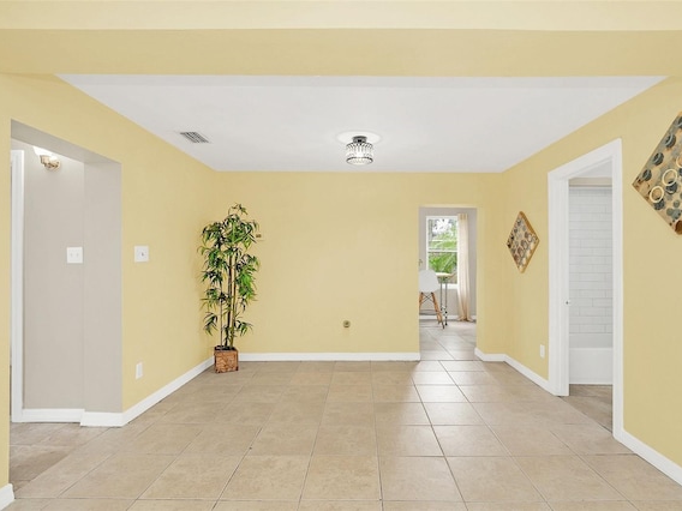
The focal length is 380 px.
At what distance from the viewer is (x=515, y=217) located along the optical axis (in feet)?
14.4

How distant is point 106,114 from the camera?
2.88 metres

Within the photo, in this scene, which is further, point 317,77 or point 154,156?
point 154,156

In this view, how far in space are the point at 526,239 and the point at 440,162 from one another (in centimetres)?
128

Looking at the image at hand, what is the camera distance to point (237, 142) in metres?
3.64

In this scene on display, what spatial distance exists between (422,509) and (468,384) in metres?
2.14

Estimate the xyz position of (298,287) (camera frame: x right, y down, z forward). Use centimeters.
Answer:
(-54, 41, 491)

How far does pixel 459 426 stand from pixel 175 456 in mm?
2026

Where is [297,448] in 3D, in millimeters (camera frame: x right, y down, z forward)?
(-295, 1317, 2622)

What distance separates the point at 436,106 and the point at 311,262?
2708mm

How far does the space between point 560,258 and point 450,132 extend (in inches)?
62.4

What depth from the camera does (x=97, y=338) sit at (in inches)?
119

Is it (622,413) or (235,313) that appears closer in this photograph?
(622,413)

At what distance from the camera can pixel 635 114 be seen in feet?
8.09

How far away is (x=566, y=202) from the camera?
3500 mm

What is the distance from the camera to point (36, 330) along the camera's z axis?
10.3 ft

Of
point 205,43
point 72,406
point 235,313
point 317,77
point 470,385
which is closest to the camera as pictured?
point 205,43

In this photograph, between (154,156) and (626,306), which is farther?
(154,156)

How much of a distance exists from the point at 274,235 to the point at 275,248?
17cm

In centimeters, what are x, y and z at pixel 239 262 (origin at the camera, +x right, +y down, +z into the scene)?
(-121, 8, 463)

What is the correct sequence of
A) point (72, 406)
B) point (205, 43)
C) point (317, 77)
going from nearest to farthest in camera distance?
point (205, 43), point (317, 77), point (72, 406)

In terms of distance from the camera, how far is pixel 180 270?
3.98 meters

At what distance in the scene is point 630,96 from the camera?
2.47 meters
